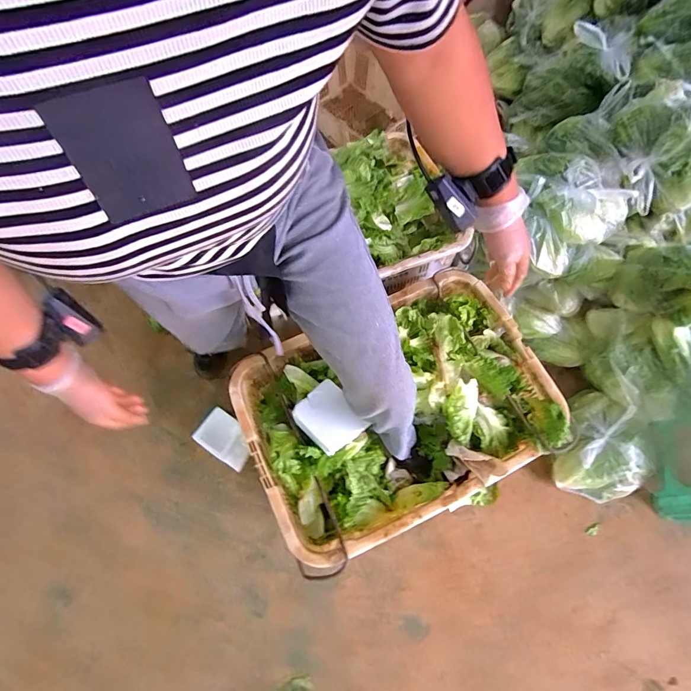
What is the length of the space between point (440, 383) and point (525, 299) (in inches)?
21.07

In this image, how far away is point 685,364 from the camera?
1.00m

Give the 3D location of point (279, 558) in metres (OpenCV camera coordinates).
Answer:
(-0.181, 0.585, 1.048)

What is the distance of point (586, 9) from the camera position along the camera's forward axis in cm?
141.1

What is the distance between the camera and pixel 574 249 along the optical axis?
3.366ft

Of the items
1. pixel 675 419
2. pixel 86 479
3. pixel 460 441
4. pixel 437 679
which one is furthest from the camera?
pixel 86 479

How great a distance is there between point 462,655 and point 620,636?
395 mm

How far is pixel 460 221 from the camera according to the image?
46.7 centimetres

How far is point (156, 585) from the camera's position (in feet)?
3.35

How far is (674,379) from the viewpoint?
1.02 meters

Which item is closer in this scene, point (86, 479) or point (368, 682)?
point (368, 682)

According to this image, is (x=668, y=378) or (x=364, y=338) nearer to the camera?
(x=364, y=338)

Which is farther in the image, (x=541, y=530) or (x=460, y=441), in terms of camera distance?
(x=541, y=530)

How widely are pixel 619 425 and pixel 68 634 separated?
5.039 ft

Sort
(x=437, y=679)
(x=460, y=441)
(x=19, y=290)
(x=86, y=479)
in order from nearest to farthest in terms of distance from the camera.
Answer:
(x=19, y=290) → (x=460, y=441) → (x=437, y=679) → (x=86, y=479)

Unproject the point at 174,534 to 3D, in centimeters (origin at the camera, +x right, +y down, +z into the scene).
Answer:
(-48.2, 53.2, 107.5)

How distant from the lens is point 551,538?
1.04m

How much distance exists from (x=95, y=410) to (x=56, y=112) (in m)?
0.46

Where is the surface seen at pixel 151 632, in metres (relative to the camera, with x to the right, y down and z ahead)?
(-0.494, 0.731, 0.971)

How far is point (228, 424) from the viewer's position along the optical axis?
1160mm

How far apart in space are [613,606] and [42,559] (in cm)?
153.4

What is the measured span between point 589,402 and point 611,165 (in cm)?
65.6

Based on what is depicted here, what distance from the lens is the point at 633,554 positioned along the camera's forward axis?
1.02 meters
